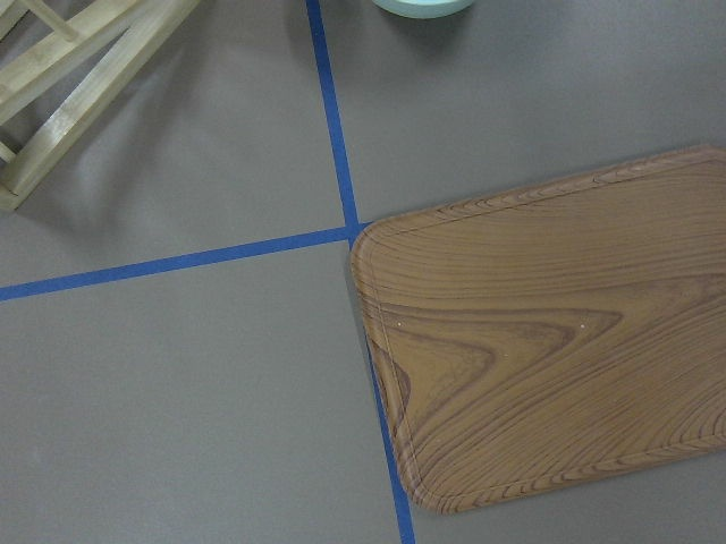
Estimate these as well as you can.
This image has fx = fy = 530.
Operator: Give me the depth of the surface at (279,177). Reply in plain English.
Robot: 405 mm.
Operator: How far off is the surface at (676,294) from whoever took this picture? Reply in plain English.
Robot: It's about 382 mm away.
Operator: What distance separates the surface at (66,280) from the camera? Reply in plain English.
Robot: About 403 mm from the camera.
